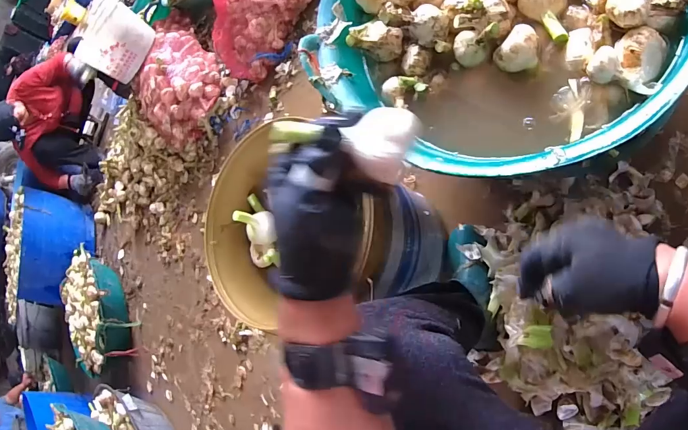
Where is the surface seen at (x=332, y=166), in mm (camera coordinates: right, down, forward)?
(-8, -33, 280)

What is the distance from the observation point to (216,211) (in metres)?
0.67

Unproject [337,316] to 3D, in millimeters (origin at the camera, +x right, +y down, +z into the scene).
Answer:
(-8, 77, 309)

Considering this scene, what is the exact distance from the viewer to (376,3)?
22.41 inches

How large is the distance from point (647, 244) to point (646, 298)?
0.120 feet

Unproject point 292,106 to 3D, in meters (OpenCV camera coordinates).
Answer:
(-0.158, -0.301, 1.135)

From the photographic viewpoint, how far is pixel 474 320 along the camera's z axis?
0.55 metres

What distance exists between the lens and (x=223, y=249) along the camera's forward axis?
0.66m

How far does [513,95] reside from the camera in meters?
0.44

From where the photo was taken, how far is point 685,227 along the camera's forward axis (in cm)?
52.8

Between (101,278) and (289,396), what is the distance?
53.09 inches

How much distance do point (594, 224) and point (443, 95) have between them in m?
0.30

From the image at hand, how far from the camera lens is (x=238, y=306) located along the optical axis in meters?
0.59

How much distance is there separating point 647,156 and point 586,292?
55.0cm

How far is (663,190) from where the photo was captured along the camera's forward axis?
0.56 metres

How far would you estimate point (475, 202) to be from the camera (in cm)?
78.1

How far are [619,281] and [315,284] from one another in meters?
0.20
